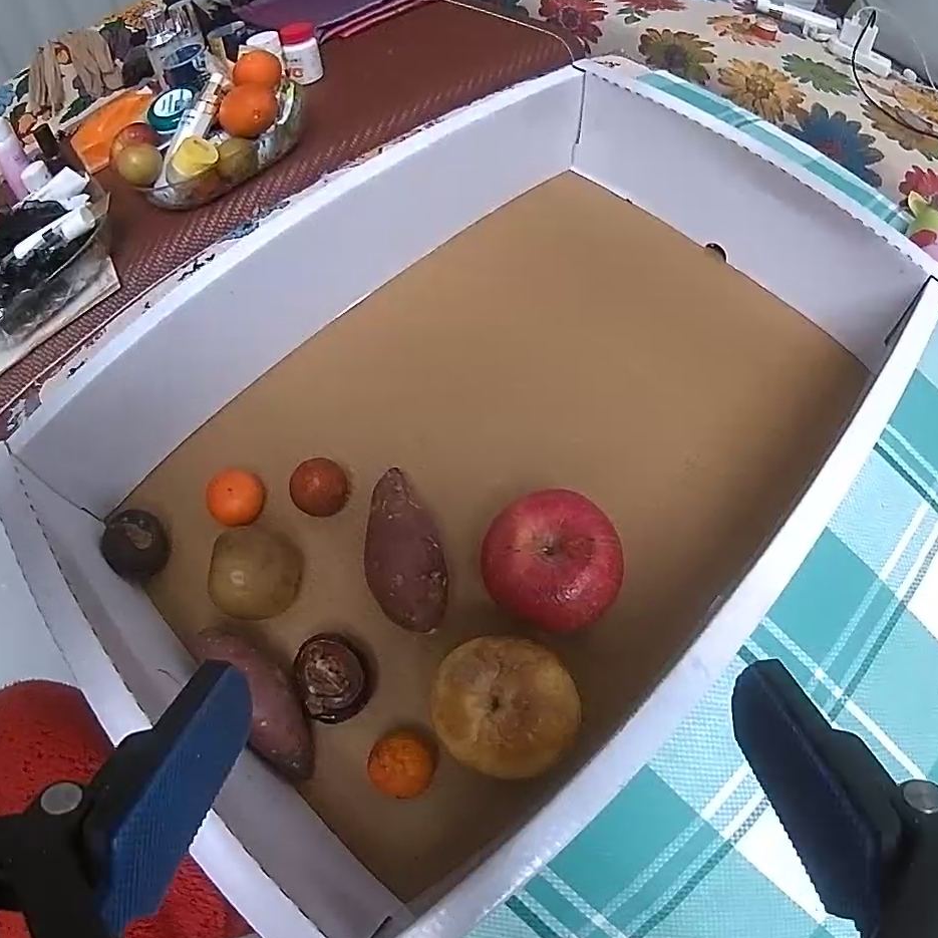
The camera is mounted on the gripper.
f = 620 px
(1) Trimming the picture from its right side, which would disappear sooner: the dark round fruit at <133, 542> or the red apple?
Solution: the red apple
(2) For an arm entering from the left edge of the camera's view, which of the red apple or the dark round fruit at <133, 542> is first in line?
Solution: the dark round fruit
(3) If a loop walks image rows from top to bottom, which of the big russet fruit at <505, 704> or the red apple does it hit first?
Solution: the red apple
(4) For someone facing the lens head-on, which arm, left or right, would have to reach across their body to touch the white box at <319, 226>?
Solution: left
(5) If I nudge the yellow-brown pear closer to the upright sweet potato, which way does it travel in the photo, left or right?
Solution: right
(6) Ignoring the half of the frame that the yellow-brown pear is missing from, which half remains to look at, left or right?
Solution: left
